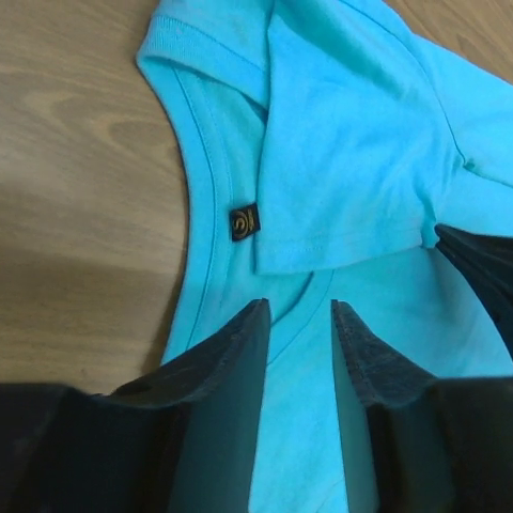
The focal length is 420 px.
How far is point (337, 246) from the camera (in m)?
0.252
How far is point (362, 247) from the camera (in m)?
0.265
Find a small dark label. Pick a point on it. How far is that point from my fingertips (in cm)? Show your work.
Where the fingertips would meet: pixel (299, 308), depth ~ 14.9 cm
Small dark label: pixel (245, 223), depth ~ 21.3 cm
Forward = object depth - fingertip depth = 21.3 - 14.9 = 6.4 cm
Right of the fingertips ~ -3.0 cm
Down from the fingertips ~ -3.6 cm
Total distance = sqrt(forward**2 + right**2 + down**2) = sqrt(6.4**2 + (-3.0)**2 + (-3.6)**2) = 7.9 cm
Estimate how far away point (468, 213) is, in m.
0.347
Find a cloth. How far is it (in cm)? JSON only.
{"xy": [314, 111], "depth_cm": 23.5}
